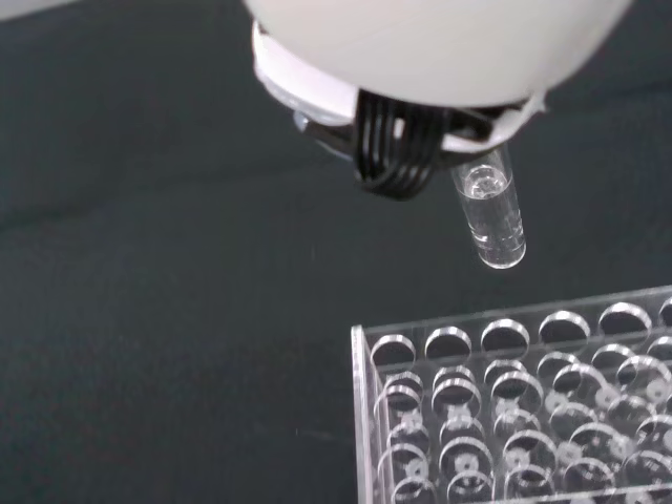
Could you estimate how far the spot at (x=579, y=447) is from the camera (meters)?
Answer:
0.303
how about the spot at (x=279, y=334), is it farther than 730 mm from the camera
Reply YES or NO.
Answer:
NO.
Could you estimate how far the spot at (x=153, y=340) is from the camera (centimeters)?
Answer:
39.7
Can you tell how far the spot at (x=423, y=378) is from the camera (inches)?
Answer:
13.4
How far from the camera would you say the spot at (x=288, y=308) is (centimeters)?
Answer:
39.1
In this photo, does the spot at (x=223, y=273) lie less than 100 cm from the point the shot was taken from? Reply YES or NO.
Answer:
YES.
